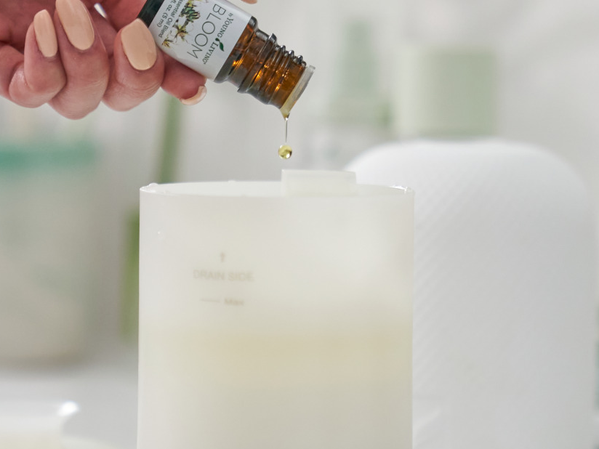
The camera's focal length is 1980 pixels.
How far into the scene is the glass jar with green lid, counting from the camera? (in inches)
around 38.9 inches
